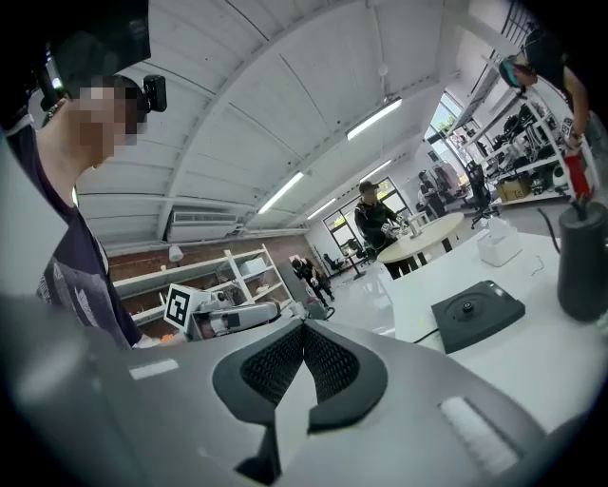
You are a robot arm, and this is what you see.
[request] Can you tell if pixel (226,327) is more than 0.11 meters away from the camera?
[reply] yes
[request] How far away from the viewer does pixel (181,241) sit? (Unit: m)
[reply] 2.17
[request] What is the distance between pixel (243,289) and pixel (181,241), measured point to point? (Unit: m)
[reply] 1.49
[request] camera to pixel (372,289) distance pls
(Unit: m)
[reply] 2.71
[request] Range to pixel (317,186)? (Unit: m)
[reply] 3.93
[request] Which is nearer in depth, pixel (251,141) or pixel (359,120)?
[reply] pixel (251,141)
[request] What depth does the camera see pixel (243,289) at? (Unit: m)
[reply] 2.25
